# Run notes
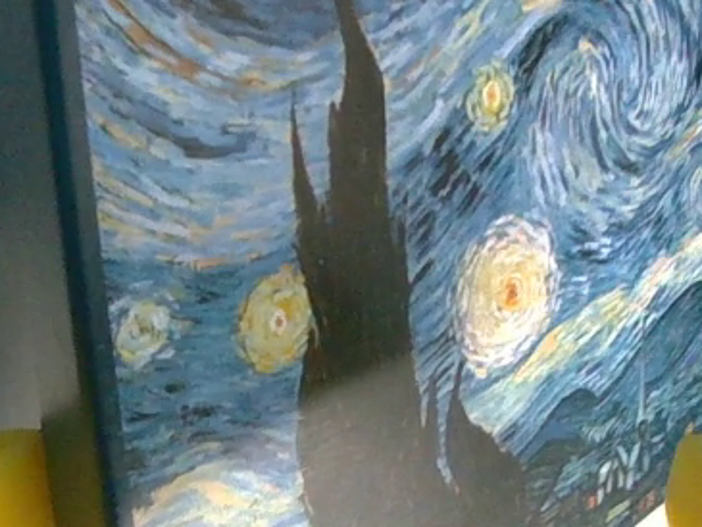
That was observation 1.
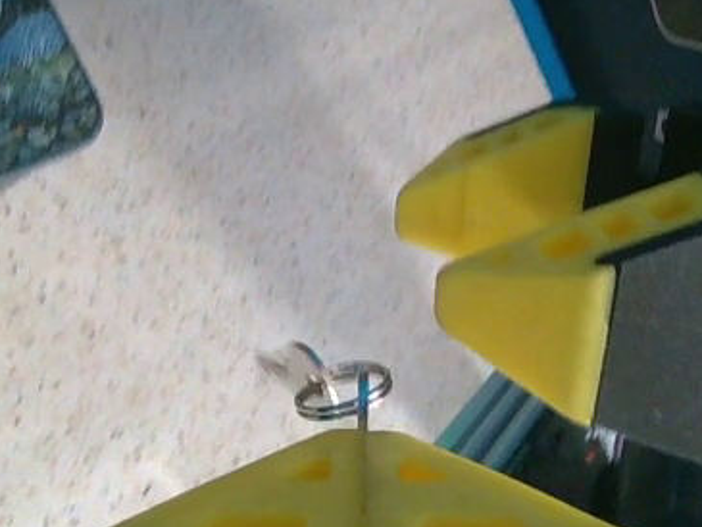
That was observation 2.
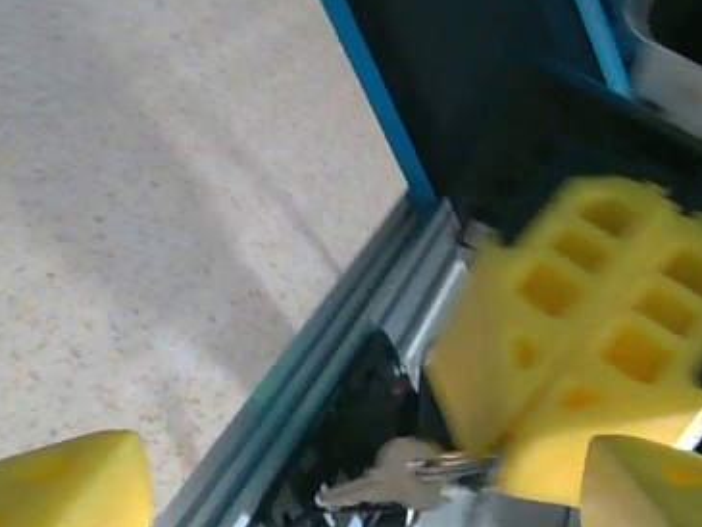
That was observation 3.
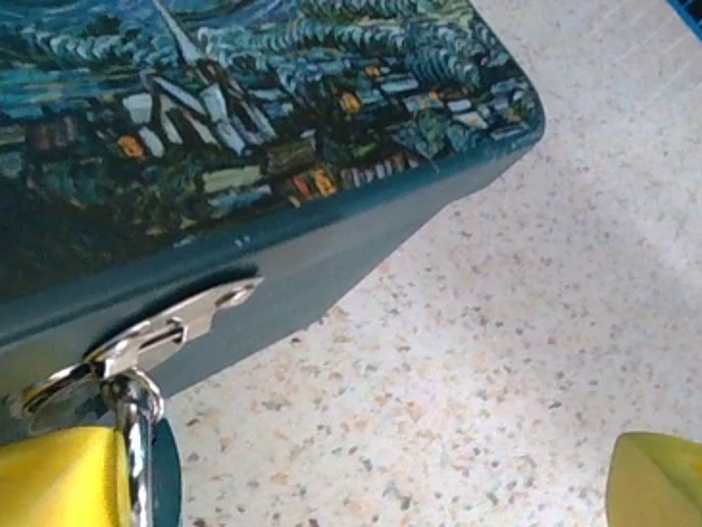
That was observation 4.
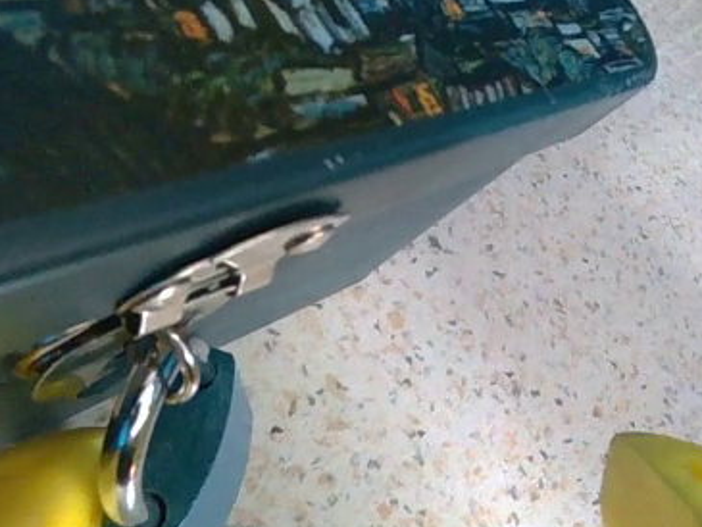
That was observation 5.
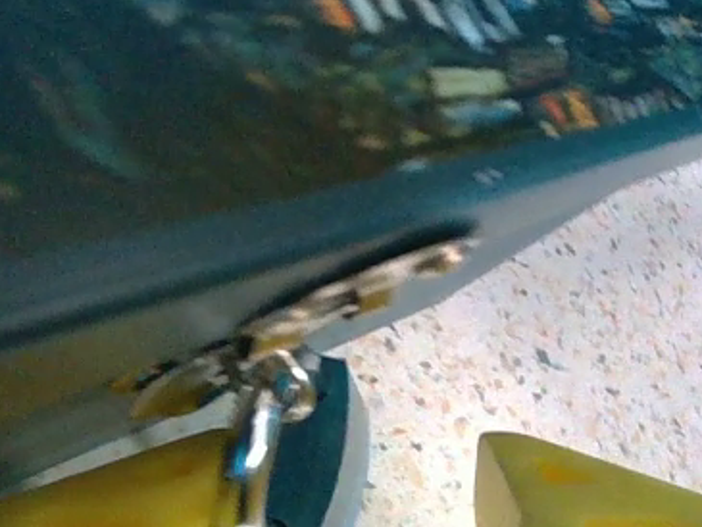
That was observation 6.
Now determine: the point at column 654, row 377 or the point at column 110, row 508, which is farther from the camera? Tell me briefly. That's the point at column 654, row 377.
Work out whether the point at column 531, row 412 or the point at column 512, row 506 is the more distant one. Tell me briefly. I'd go with the point at column 531, row 412.
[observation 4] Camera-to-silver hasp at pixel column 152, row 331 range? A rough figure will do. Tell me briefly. Roughly 8 centimeters.
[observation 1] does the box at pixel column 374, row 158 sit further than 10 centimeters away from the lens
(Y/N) N
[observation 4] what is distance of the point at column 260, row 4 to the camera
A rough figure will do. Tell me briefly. 10 centimeters.
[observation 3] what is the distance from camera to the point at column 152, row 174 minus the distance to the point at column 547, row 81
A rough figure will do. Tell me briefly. About 29 centimeters further away.
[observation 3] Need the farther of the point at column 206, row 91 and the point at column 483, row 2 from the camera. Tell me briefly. The farther one is the point at column 483, row 2.
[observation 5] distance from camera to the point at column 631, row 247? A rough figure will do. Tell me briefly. It's roughly 24 centimeters from the lens.
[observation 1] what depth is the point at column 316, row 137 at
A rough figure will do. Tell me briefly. It's 8 centimeters away.
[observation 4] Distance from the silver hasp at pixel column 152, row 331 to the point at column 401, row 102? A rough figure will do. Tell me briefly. The distance is about 5 centimeters.
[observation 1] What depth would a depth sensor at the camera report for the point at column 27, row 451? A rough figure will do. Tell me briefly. Maybe 9 centimeters.
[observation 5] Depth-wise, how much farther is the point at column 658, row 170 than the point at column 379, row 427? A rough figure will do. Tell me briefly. Depth difference is 13 centimeters.
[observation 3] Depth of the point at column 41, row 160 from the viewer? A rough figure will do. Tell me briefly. The depth is 40 centimeters.
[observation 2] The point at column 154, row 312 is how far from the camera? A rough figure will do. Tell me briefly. Around 36 centimeters.
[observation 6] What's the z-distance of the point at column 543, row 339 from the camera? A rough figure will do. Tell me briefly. I'd say 16 centimeters.
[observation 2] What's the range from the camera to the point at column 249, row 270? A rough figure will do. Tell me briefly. Maybe 40 centimeters.
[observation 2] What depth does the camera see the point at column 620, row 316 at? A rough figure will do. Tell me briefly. That's 14 centimeters.
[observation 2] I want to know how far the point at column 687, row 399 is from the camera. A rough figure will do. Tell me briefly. It's 15 centimeters away.
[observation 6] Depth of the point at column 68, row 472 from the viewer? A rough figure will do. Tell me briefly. Depth: 10 centimeters.
